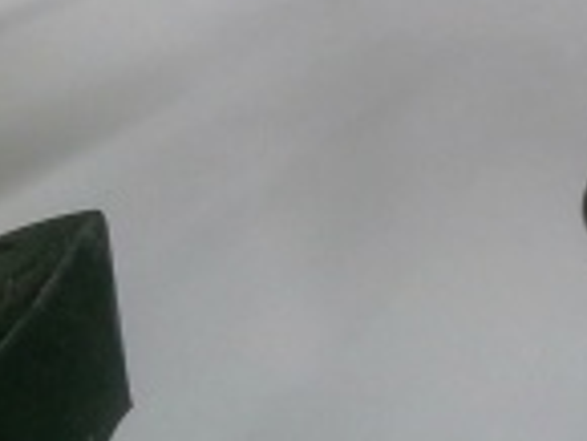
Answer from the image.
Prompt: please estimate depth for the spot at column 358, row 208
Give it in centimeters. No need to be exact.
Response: Somewhere near 29 centimeters.

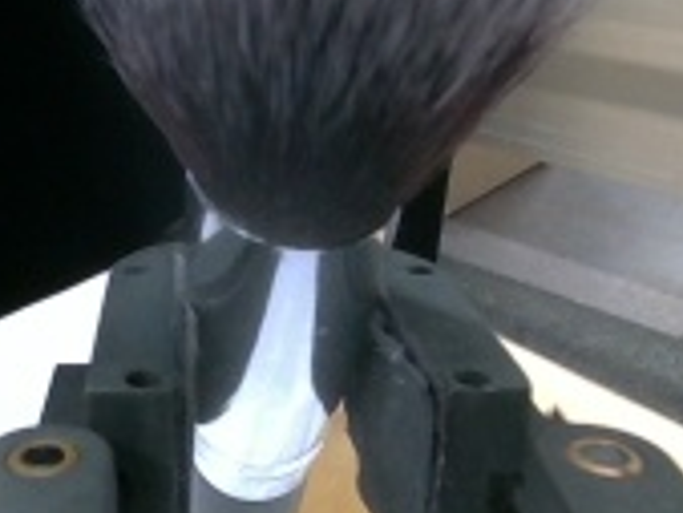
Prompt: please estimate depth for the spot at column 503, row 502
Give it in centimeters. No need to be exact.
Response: Somewhere near 8 centimeters.

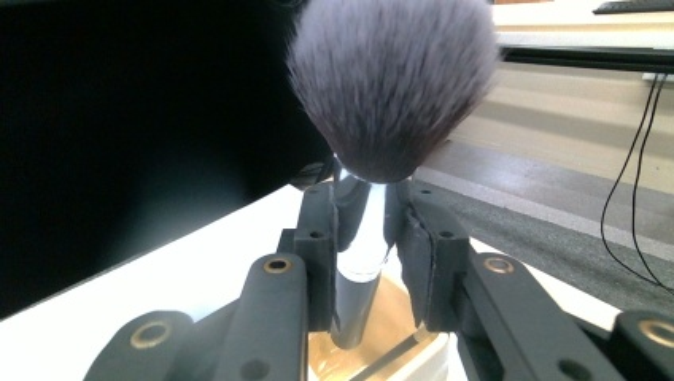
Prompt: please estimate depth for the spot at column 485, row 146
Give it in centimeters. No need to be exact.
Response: Somewhere near 146 centimeters.

